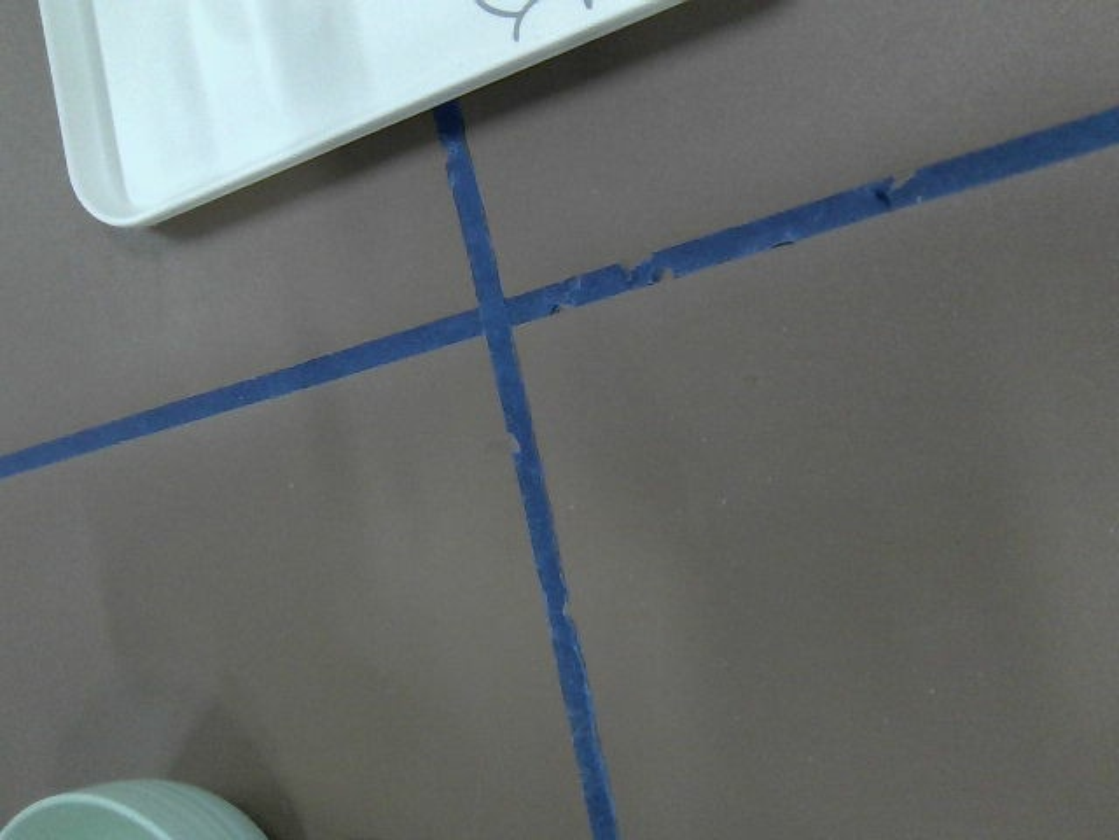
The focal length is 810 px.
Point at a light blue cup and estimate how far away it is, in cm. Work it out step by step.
Location: (149, 809)
Endpoints: (25, 810), (236, 810)
Apparent span = 236 - 25 = 211 px
Actual span ≈ 7.4 cm
Depth = focal length · actual span / apparent span = 810 · 7.4 / 211 = 28.4 cm
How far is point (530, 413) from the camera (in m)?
0.279
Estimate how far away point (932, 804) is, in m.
0.237
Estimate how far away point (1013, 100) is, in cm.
22.5
